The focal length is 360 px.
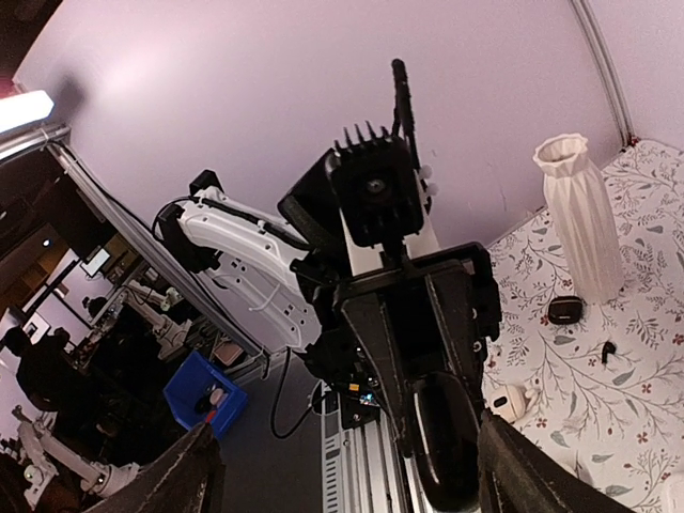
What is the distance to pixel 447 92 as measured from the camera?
0.609 m

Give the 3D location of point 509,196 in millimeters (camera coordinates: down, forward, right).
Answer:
(-123, 710, 350)

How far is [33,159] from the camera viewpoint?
1.823 ft

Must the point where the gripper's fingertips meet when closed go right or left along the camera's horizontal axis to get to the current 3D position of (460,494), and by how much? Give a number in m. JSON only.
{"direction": "right", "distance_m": 0.035}

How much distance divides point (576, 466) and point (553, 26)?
74.6 cm

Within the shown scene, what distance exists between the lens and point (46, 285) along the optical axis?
3054 millimetres

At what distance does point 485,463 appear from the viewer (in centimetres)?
8.8

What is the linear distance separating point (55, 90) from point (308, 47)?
0.534m

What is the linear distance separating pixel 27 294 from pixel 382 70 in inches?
167.56

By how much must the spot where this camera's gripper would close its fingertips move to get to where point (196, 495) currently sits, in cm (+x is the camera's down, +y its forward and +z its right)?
(1.2, -1.6, -4.1)

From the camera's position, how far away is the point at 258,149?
641 mm

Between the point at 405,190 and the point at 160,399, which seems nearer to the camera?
the point at 405,190

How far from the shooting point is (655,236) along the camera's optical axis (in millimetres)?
429

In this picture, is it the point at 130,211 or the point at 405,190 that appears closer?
the point at 405,190

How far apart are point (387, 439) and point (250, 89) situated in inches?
24.62

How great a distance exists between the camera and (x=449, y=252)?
19.5 cm

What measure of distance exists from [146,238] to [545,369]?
76.6cm

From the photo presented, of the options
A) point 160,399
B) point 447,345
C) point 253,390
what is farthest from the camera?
point 160,399

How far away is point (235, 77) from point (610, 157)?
0.824 metres

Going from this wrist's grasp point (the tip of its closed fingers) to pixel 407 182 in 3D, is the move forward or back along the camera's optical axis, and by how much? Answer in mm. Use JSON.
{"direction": "forward", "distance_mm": 56}

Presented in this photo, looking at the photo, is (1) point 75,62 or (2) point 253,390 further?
(2) point 253,390

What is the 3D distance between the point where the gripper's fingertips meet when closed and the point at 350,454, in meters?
0.501

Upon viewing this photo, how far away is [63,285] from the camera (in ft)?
10.417

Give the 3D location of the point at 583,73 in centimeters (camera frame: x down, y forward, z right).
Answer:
(-38.0, 58.5, 50.3)

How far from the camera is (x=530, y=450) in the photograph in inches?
2.72

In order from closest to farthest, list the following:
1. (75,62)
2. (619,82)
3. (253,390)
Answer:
1. (75,62)
2. (619,82)
3. (253,390)

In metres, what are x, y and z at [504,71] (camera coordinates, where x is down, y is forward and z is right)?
(-0.350, 0.589, 0.309)
